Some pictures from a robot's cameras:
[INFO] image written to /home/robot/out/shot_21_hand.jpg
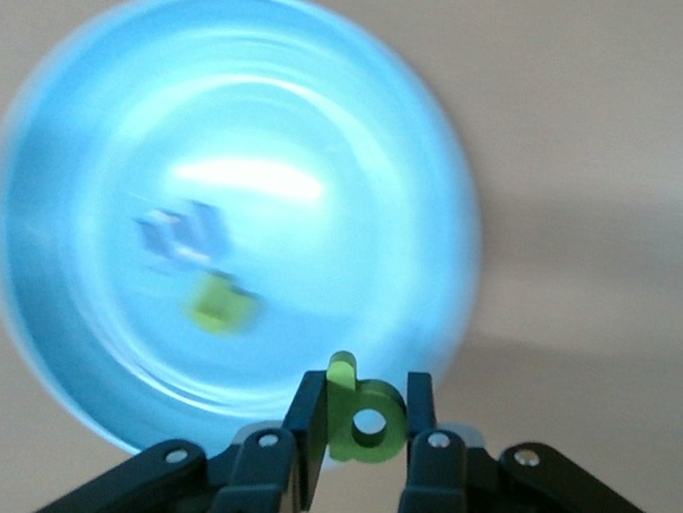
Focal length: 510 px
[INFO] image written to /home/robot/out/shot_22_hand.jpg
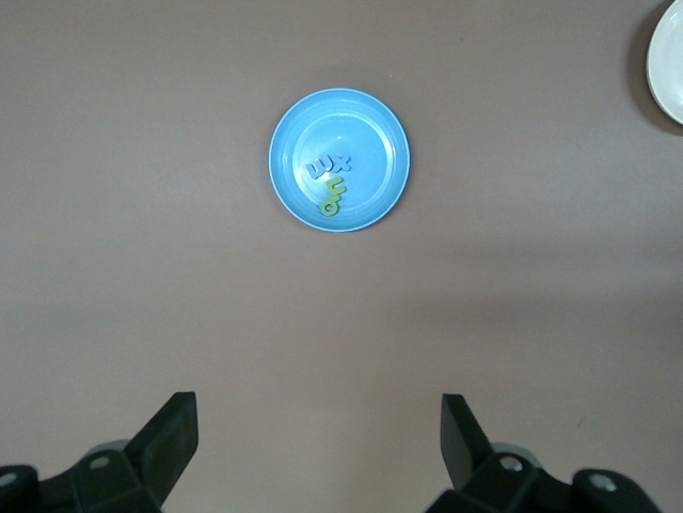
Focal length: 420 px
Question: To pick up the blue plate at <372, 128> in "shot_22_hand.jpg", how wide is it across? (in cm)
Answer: 20.1

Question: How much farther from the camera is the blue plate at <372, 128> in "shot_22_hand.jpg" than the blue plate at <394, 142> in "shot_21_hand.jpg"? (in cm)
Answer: 38.3

